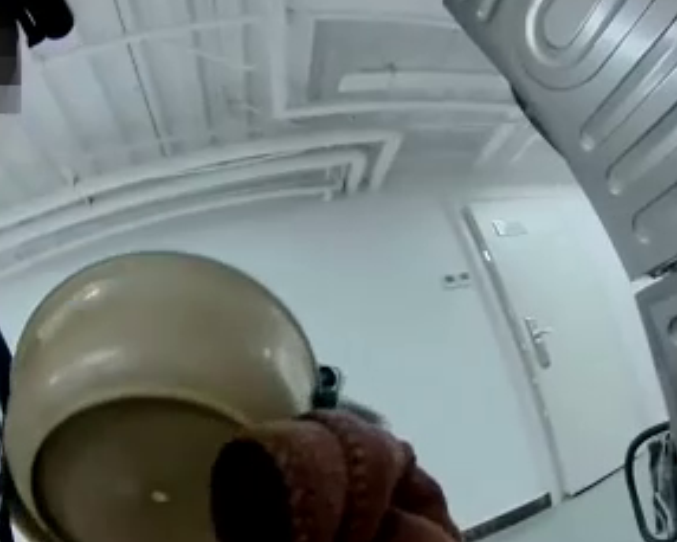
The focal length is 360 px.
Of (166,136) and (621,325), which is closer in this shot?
(166,136)

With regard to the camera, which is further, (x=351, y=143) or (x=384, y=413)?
(x=351, y=143)

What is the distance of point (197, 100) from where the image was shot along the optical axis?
1927 millimetres

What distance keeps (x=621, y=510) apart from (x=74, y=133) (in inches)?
142.06

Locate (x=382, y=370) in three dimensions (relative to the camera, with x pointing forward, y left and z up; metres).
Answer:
(1.952, -0.253, -0.546)

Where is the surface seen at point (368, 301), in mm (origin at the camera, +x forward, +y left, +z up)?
(2146, -177, -178)

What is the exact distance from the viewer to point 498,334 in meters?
2.175

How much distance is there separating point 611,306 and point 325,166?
7.487 ft

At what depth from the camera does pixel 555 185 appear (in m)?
2.894

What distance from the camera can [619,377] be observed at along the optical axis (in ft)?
7.079

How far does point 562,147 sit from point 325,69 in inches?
61.78

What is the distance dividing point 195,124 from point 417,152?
1496 mm

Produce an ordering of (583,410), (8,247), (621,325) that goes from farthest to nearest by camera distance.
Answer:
(621,325) > (583,410) > (8,247)

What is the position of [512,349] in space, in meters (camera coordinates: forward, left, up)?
(2.144, -1.106, -0.445)

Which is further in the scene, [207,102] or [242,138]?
[242,138]

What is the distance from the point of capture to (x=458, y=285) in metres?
2.298

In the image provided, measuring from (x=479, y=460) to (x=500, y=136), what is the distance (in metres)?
2.165

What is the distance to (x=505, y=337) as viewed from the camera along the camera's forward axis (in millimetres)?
2174

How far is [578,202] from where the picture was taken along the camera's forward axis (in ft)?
9.391

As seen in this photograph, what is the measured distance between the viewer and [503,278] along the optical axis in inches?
92.47

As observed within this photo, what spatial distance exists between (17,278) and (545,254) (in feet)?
12.107

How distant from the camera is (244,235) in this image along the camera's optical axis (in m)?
2.255

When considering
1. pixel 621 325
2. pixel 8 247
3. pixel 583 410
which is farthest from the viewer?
pixel 621 325
